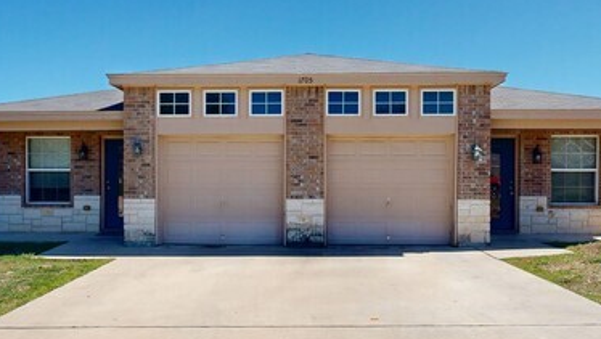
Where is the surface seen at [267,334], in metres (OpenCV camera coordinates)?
(-0.35, 1.75, 5.26)

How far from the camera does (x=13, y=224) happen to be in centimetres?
1295

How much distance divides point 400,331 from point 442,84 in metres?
6.71

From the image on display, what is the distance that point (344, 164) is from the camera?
36.4ft

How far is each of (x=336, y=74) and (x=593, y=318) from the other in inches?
262

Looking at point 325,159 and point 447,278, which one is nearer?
point 447,278

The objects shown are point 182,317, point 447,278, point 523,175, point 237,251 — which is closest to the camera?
point 182,317

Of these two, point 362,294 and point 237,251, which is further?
point 237,251

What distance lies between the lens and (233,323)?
18.6 feet

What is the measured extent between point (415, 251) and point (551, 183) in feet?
15.5

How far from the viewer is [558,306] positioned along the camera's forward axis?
249 inches

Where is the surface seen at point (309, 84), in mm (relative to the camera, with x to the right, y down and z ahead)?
(189, -1813, 10774)

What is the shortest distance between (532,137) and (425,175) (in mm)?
3479

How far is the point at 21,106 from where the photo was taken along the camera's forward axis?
41.7ft

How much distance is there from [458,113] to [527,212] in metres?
3.63

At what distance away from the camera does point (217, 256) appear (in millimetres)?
9886

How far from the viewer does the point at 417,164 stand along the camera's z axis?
11.1 meters

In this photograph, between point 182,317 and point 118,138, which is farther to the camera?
point 118,138

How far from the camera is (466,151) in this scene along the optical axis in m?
10.8

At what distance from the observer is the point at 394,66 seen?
12.6 m

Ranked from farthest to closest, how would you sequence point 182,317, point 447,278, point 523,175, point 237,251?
point 523,175, point 237,251, point 447,278, point 182,317

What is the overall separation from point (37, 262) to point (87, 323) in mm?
4215

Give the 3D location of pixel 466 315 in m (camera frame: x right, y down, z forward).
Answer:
(1.98, 1.74, 5.96)
